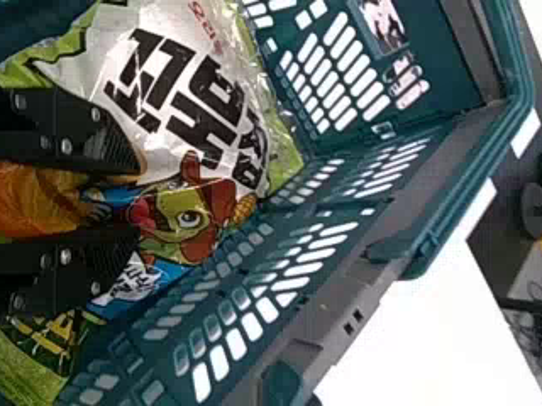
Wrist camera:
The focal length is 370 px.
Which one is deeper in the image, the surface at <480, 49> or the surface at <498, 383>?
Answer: the surface at <498, 383>
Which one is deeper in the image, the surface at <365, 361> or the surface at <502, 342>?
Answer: the surface at <502, 342>
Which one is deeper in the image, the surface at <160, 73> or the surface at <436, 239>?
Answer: the surface at <160, 73>
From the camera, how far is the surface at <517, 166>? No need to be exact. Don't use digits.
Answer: eighty-seven inches
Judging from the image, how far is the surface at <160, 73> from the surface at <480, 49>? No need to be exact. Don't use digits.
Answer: eight inches
